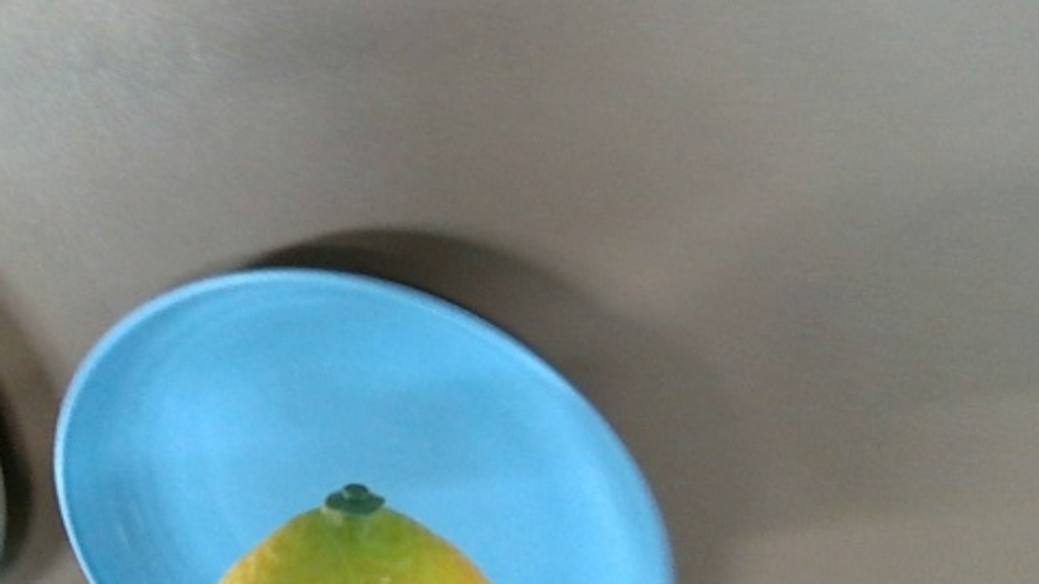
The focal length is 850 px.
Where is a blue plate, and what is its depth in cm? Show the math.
Position in the image: (251, 393)
Edges: (57, 434), (657, 513)
Size in pixels = sqrt((657 - 57)**2 + (513 - 434)**2) = 605 px
Physical size ~ 19.0 cm
Distance from the camera = focal length * physical size / size in pixels = 850 * 19.0 / 605 = 26.7 cm
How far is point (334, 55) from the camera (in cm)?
22.5
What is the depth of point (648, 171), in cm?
21.6
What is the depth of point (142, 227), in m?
0.266
